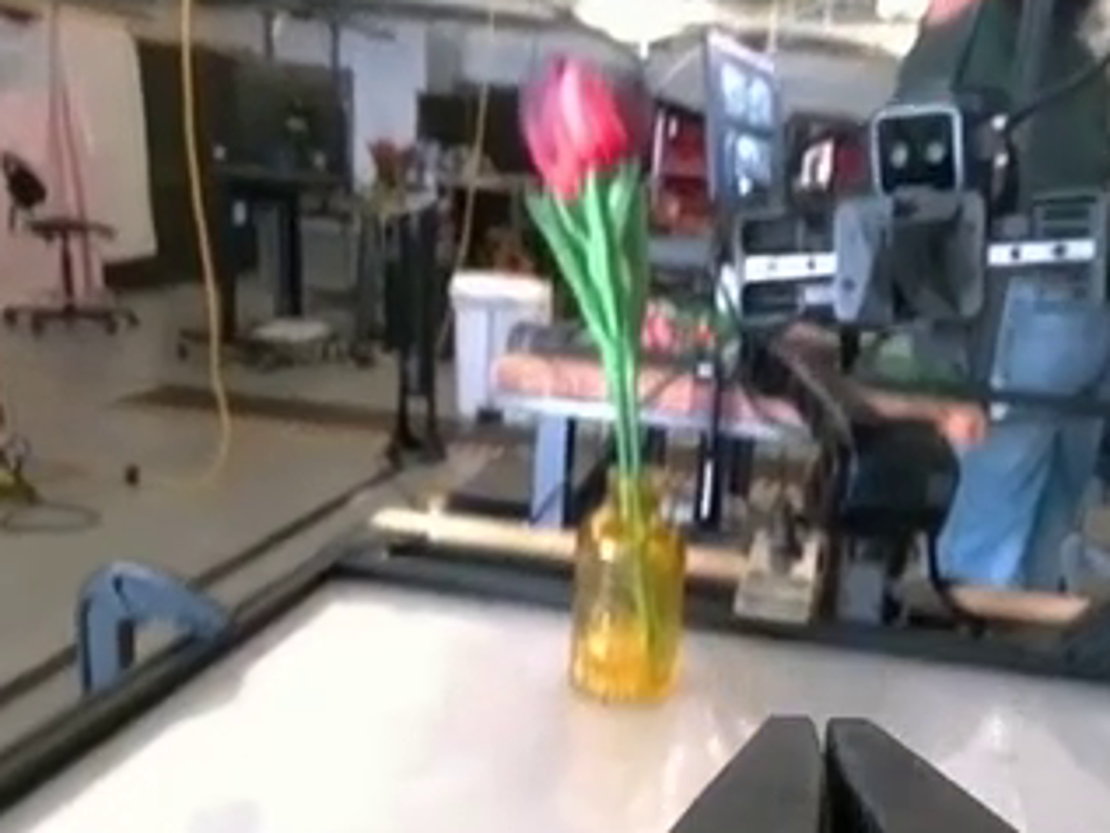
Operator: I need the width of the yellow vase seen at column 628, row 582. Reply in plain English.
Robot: About 6.2 cm.
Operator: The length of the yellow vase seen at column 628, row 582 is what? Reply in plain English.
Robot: Looks like 12.1 cm.
